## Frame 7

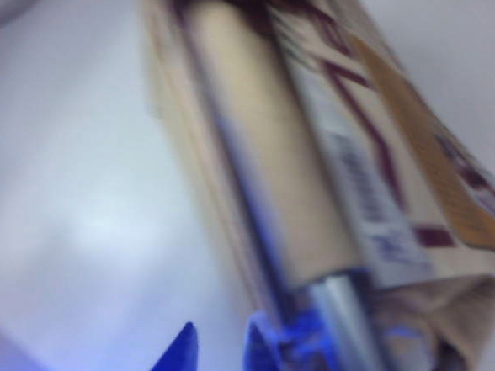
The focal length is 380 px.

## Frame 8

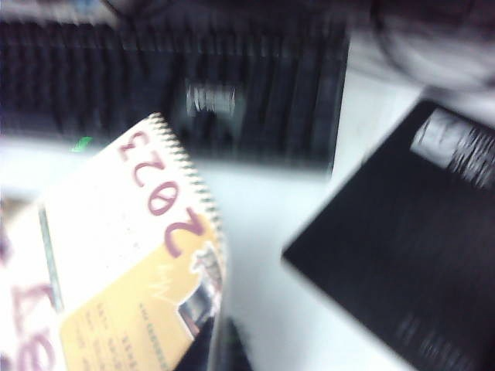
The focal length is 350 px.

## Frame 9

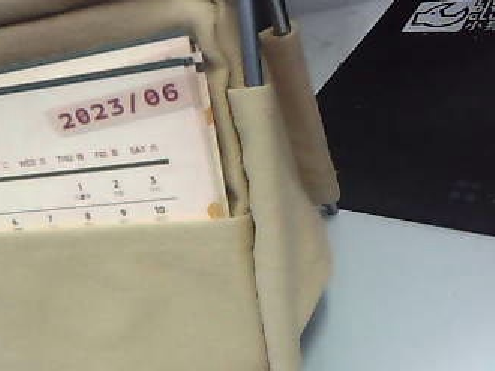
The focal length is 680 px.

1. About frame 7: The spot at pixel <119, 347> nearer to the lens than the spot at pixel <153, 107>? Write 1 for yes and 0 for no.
1
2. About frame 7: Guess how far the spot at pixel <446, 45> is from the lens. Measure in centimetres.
22.8 centimeters
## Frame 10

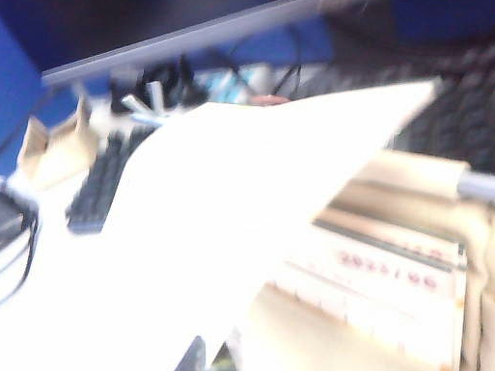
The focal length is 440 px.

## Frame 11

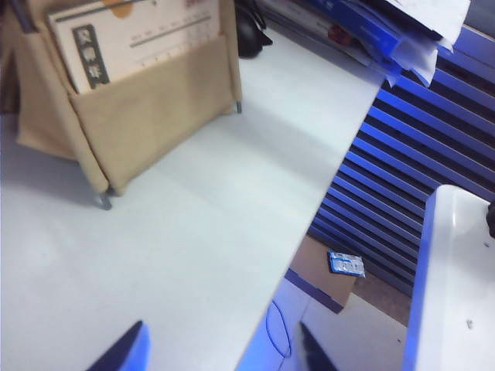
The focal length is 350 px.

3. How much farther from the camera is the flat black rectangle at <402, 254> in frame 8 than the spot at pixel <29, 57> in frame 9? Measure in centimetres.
6.2 centimeters
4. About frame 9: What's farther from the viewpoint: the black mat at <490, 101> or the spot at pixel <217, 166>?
the black mat at <490, 101>
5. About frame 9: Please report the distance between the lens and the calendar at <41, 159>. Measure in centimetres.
21.3 centimeters
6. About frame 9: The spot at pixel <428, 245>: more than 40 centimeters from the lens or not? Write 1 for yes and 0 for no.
0
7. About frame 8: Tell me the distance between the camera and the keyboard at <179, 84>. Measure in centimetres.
31.8 centimeters
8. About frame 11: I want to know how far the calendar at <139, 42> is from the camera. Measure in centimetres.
26.1 centimeters
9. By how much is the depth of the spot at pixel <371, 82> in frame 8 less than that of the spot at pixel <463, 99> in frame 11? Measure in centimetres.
42.8 centimeters
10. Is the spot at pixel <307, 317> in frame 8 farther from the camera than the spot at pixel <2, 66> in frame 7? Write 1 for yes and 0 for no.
0
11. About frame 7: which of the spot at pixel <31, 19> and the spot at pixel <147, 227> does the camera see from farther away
the spot at pixel <31, 19>
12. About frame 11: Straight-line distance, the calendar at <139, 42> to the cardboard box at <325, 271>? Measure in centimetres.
100.0 centimeters
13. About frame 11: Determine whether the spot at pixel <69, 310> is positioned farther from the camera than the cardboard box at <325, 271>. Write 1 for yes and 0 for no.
0
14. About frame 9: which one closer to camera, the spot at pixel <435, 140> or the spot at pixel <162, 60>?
the spot at pixel <162, 60>
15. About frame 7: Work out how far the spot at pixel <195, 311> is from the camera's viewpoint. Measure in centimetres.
21.7 centimeters
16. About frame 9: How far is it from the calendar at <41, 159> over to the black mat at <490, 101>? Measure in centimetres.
23.1 centimeters
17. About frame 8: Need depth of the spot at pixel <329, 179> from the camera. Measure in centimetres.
30.5 centimeters
